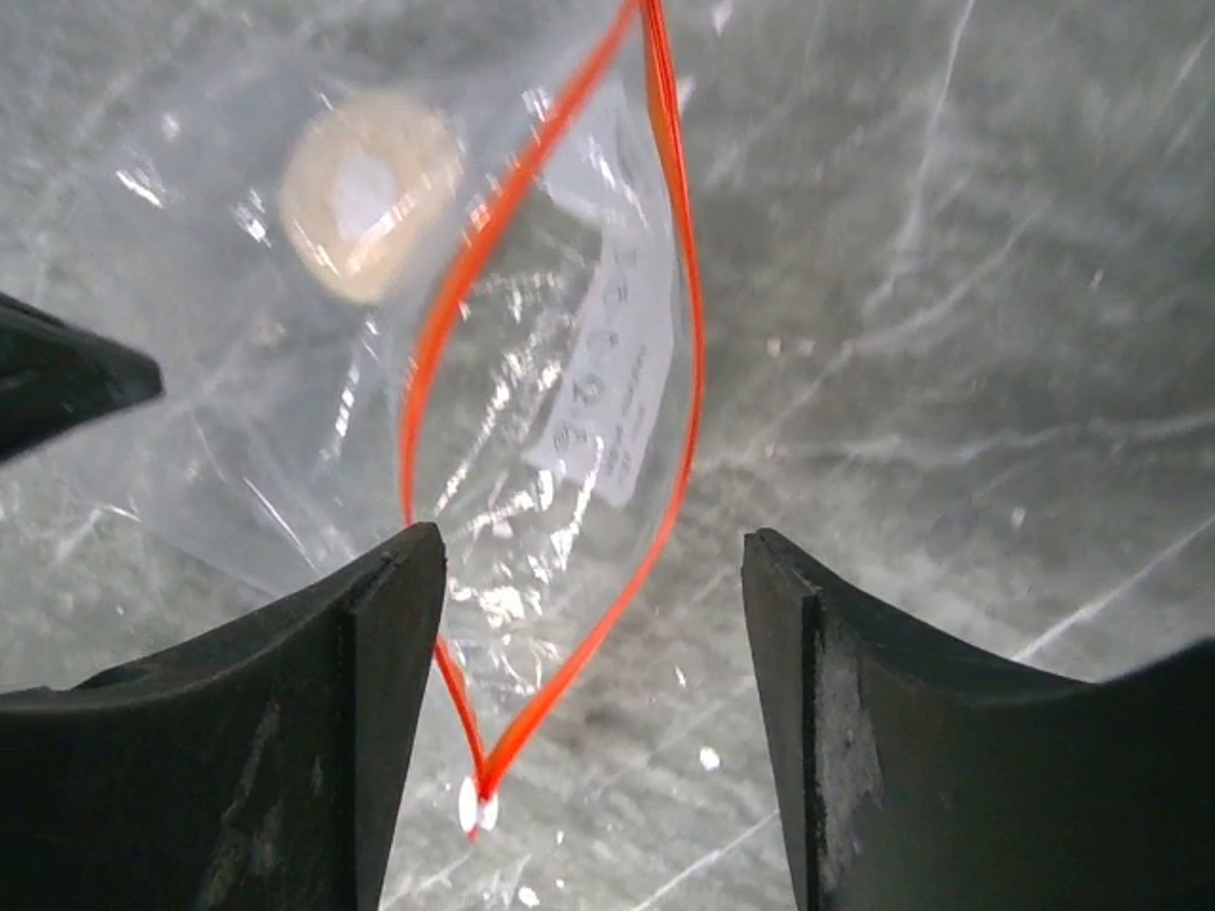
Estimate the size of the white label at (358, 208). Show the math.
Physical size ≈ 3.1 cm
Endpoints: (348, 241), (375, 159)
Size in the image = √((375 − 348)² + (241 − 159)²) = 86 px
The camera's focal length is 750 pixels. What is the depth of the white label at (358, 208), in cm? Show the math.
Depth = focal length × physical size ÷ size in the image = 750 × 3.1 ÷ 86 = 27.0 cm
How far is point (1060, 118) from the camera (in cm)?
22.5
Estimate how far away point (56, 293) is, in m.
0.363
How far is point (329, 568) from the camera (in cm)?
31.3
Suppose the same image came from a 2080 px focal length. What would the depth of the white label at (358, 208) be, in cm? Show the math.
Depth = focal length × physical size ÷ size in the image = 2080 × 3.1 ÷ 86 = 75.0 cm
